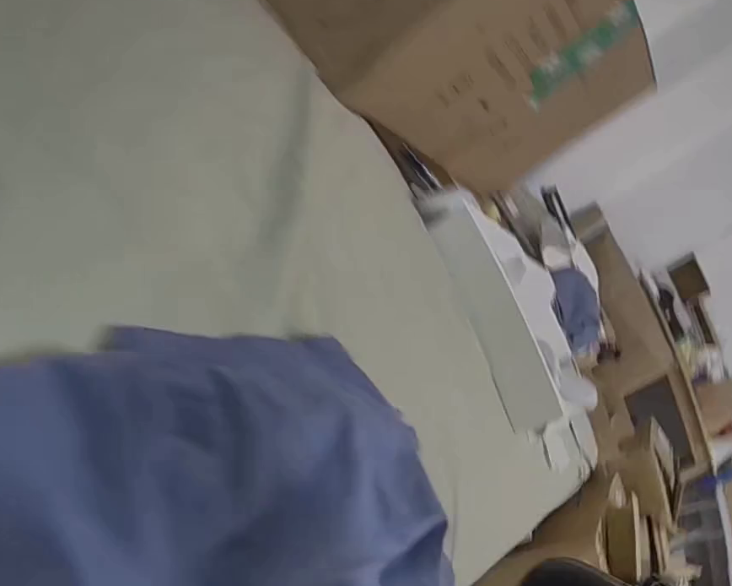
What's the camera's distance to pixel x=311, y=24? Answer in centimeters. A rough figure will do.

73 cm

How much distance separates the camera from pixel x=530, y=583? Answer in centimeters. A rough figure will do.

13 cm

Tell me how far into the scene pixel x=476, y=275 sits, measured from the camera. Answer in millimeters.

583 mm

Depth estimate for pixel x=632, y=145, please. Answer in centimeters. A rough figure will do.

233 cm

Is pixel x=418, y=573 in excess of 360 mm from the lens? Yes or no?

No

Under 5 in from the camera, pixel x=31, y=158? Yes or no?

No

